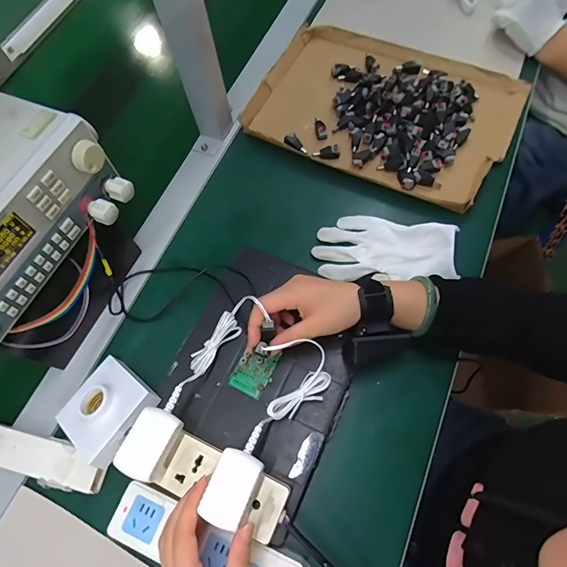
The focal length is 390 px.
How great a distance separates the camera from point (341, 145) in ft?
1.894

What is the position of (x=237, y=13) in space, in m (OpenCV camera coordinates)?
(-0.210, -1.229, 1.785)

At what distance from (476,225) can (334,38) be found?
40.7 centimetres

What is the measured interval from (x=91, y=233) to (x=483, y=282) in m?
0.431

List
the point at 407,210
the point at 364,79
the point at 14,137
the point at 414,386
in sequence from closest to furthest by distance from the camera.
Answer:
the point at 14,137 < the point at 414,386 < the point at 407,210 < the point at 364,79

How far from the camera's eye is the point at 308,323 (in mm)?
405

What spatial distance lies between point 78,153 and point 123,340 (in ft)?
0.755

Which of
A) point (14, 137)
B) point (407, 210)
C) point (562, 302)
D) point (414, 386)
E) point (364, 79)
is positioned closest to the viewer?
point (14, 137)

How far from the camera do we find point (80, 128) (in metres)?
0.366

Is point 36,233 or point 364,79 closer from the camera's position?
point 36,233

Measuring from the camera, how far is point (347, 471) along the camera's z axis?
436 mm

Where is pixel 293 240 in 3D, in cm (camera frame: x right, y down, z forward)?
(1.4, -5.9, 53.9)

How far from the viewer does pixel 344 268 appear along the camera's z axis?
50.1cm

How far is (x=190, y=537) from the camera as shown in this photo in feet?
1.063

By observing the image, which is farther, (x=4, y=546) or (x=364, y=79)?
(x=364, y=79)

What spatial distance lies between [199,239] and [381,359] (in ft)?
0.962

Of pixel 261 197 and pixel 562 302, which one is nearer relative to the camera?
pixel 562 302

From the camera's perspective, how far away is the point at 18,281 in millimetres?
362

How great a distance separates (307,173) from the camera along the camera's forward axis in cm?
56.8

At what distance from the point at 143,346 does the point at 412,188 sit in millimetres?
410

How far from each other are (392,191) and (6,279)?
18.07 inches

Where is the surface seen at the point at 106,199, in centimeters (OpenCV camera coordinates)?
(-18.2, -8.6, 40.3)

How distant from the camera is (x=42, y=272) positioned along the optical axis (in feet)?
1.253
